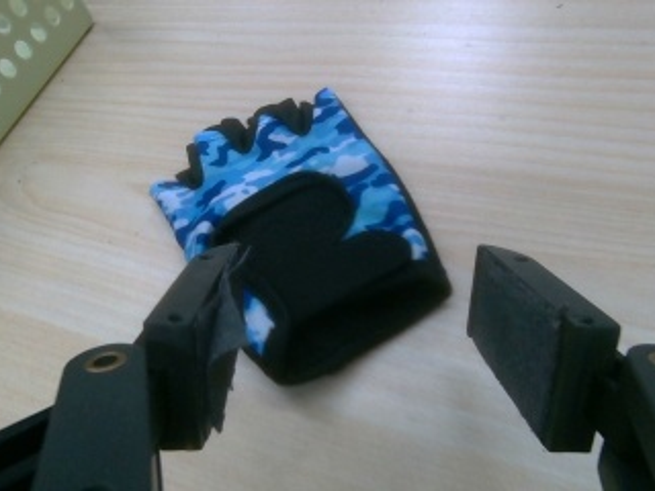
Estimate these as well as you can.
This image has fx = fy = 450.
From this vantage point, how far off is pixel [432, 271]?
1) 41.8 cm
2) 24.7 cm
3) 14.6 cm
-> 3
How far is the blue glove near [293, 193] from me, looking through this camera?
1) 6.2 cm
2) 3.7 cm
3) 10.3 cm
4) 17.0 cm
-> 4
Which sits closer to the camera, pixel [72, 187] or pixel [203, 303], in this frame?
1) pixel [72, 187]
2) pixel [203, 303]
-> 2
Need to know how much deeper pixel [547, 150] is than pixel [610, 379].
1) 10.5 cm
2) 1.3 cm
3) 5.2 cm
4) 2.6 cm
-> 1
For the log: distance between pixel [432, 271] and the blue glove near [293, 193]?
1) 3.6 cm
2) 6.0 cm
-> 2
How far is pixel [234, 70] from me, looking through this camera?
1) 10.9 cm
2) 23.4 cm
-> 2
